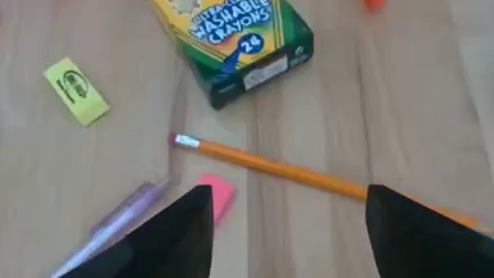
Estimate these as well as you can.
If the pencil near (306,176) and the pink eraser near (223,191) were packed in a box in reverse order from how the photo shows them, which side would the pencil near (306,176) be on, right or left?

Left

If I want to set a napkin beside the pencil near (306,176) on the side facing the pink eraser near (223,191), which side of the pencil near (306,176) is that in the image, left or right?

Left

